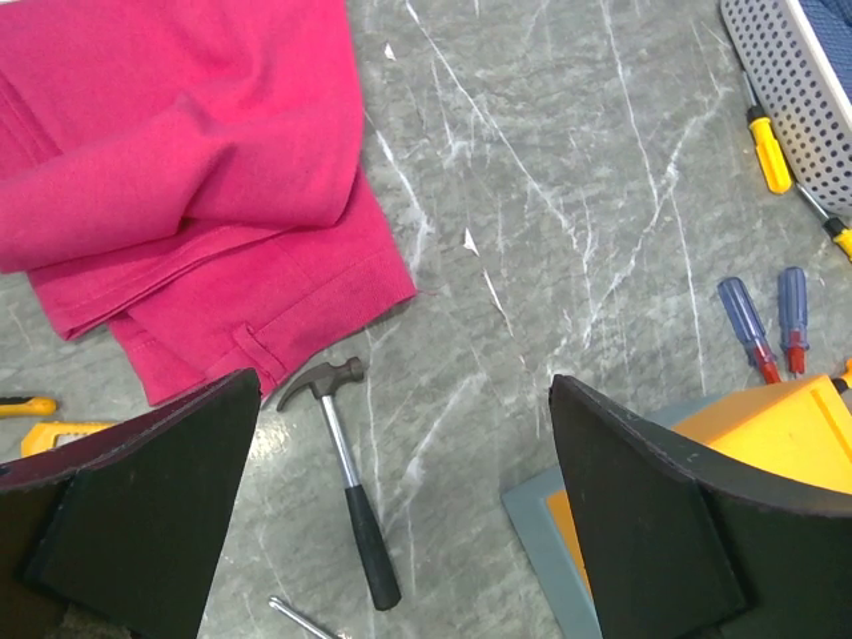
Input: how far is the magenta cloth at x=191, y=209 off the gripper centerline, left or right, in cm? Answer in a sentence.
Output: The lateral shift required before the jaws line up with the magenta cloth at x=191, y=209 is 14.8 cm to the left.
Input: Depth to the magenta cloth at x=191, y=209, please. Answer in cm. Answer in a sentence.
Output: The magenta cloth at x=191, y=209 is at a depth of 33.6 cm.
